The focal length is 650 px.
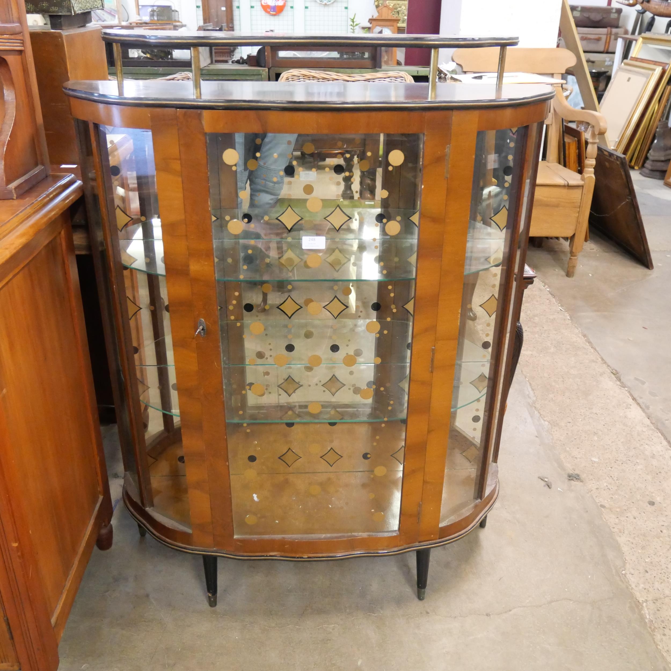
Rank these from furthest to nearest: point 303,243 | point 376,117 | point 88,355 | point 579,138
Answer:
point 579,138 → point 88,355 → point 303,243 → point 376,117

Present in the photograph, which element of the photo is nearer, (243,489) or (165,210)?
(165,210)

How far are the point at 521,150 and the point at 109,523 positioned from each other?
1442 mm

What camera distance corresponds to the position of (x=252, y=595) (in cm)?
169

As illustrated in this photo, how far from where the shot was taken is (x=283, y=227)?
1.34m

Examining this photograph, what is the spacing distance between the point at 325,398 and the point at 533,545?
0.83 m

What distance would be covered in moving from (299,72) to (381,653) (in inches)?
71.8

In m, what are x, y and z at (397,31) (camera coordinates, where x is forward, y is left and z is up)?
(8.11, -0.78, 3.82)

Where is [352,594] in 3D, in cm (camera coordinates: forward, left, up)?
(170, -4, -68)

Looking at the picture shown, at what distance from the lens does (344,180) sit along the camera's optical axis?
1.28 meters

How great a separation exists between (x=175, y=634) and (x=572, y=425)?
160cm

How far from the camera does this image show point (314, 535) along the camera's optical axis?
1563mm

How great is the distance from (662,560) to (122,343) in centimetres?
159

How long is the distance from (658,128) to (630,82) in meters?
0.62

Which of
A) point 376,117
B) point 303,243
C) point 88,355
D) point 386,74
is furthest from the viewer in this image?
point 386,74

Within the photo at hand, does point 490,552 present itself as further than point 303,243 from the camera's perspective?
Yes

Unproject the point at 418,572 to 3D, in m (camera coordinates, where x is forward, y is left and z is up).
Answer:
(1.65, -0.21, -0.61)

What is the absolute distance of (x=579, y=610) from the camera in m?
1.66

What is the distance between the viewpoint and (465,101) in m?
1.16

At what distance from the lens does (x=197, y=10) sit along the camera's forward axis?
884cm

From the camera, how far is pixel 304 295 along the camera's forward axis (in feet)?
4.63

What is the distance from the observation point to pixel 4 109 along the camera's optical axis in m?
1.32
